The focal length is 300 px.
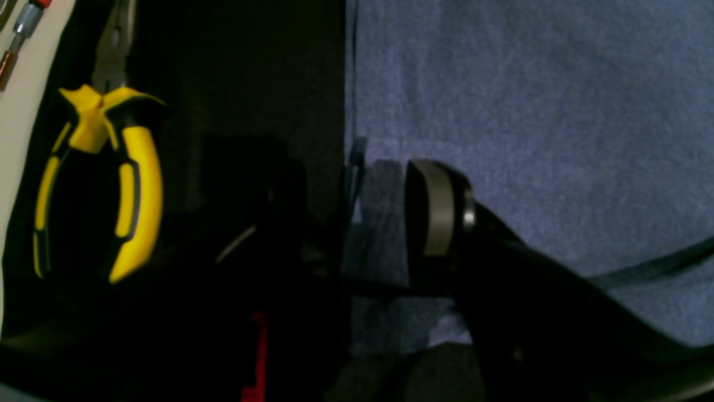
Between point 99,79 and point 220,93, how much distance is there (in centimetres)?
5.4

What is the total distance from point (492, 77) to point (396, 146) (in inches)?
2.32

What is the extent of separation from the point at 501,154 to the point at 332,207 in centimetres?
8.5

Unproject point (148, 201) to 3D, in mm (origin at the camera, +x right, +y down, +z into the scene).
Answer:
(-98, -1, 137)

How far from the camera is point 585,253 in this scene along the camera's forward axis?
0.460 feet

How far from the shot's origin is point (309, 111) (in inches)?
6.02

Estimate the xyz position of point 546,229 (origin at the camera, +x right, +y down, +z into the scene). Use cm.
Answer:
(8.6, 1.2, 14.1)

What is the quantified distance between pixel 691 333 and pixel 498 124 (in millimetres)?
125

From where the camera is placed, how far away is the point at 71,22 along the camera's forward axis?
153 millimetres

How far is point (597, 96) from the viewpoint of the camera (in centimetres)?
14.7

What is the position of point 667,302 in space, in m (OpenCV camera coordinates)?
(0.136, 0.044, 0.133)

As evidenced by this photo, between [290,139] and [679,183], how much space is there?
188mm

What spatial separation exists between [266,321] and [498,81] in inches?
6.37

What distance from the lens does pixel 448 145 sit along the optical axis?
0.147 metres

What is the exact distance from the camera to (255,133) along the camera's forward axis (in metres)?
0.152

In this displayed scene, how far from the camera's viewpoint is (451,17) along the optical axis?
152 millimetres

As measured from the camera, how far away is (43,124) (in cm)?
14.7

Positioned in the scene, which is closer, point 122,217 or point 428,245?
point 428,245

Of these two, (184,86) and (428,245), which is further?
(184,86)

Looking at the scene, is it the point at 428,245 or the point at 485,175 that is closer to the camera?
the point at 428,245

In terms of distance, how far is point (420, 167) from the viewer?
94 millimetres
